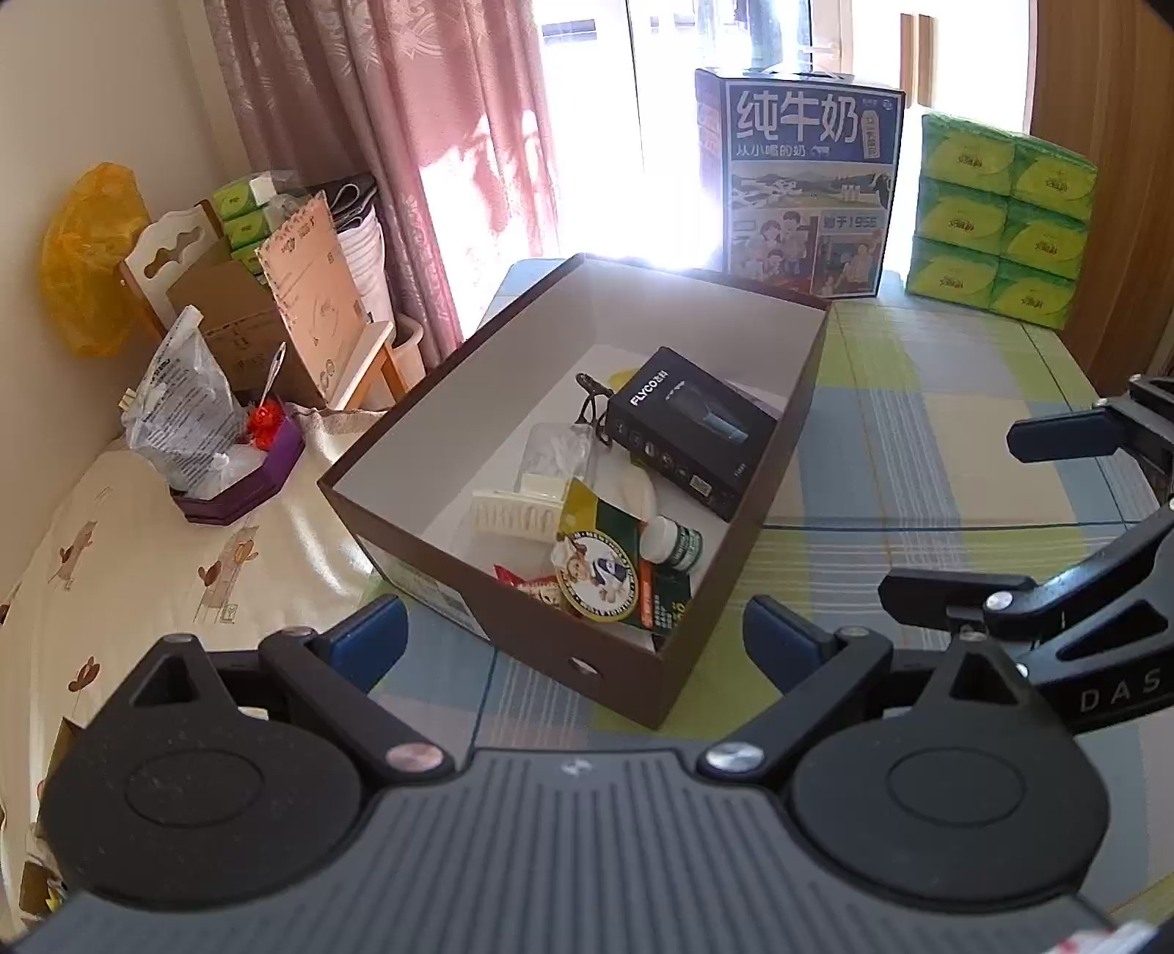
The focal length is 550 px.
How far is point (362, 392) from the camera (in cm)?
127.7
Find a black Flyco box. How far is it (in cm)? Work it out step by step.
Position in the image: (679, 419)
Opposite edges: (660, 473), (722, 381)
Span in pixels = √((722 − 660)² + (473 − 381)²) = 111 px
Actual span ≈ 9.0 cm
Distance from the camera = focal length × actual span / span in pixels = 550 × 9.0 / 111 = 44.6 cm
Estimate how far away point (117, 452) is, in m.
1.102
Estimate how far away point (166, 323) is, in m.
0.983
